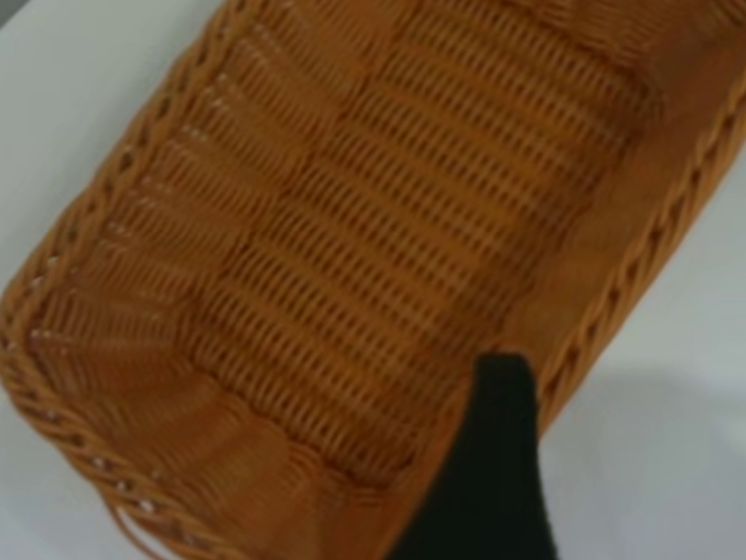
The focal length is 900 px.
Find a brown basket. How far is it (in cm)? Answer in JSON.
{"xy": [411, 209], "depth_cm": 46.6}
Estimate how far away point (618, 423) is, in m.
0.449
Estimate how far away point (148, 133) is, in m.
0.387
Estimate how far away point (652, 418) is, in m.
0.447
